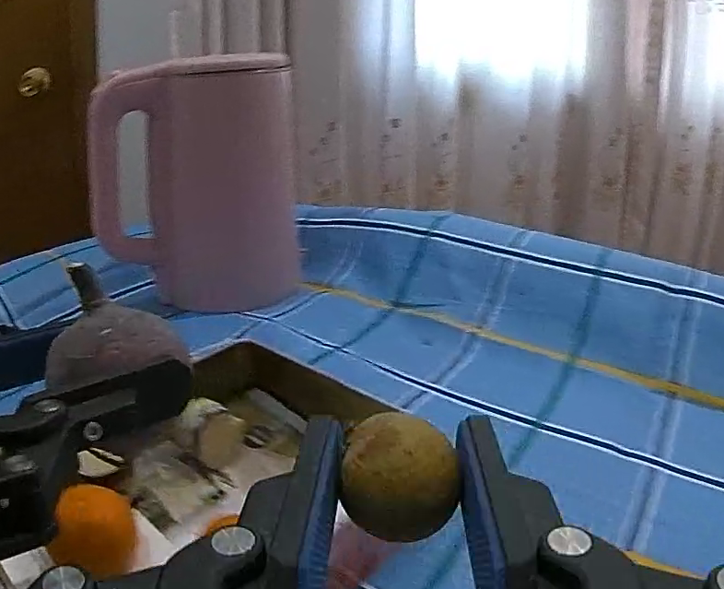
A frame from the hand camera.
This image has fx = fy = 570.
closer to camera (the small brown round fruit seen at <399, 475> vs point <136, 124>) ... The small brown round fruit seen at <399, 475>
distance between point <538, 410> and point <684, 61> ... 151 cm
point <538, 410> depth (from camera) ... 34 cm
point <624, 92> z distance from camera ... 126 cm
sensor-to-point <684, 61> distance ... 136 cm
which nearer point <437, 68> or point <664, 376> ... Point <664, 376>
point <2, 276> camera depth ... 47 cm
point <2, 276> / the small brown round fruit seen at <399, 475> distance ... 51 cm
